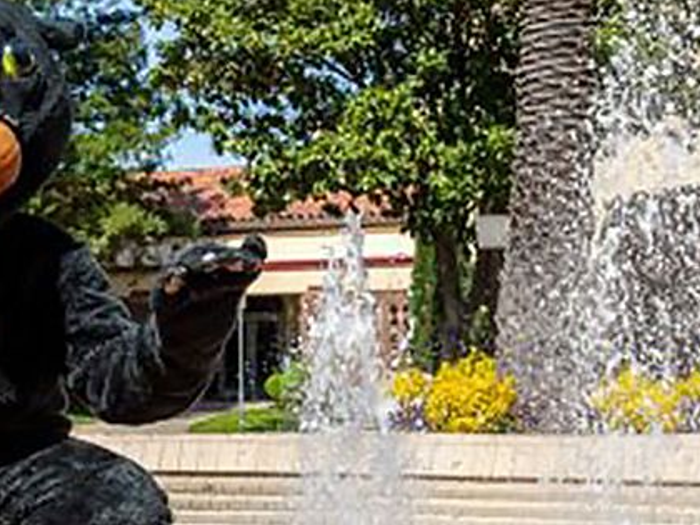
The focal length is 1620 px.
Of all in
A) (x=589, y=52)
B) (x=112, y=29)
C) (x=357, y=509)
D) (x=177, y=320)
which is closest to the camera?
(x=177, y=320)

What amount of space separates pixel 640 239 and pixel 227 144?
17.4ft

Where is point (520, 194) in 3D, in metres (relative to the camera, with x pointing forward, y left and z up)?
(11.80, -1.22, 0.49)

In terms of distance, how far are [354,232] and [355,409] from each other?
3838 mm

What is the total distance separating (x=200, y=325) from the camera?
9.93 feet

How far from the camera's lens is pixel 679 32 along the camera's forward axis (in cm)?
1994

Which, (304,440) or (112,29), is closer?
(304,440)

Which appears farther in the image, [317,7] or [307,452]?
[317,7]

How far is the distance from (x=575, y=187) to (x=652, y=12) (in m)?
8.68

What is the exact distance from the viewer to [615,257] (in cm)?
1664

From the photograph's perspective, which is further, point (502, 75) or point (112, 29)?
point (112, 29)

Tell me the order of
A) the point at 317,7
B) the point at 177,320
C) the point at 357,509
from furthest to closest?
the point at 317,7
the point at 357,509
the point at 177,320

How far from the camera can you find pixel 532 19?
40.0 ft

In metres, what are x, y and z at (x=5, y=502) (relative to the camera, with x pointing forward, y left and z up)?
(3.29, 0.71, -0.49)

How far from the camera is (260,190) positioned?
771 inches

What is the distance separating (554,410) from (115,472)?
8.05 meters

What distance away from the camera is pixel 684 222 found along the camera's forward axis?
874 inches

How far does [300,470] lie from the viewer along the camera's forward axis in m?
8.77

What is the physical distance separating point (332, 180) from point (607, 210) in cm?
337

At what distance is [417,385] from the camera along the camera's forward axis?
1217cm

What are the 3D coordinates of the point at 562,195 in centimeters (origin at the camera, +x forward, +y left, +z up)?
(1164, -149, 47)

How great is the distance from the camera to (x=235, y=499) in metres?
8.52

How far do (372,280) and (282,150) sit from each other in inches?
420
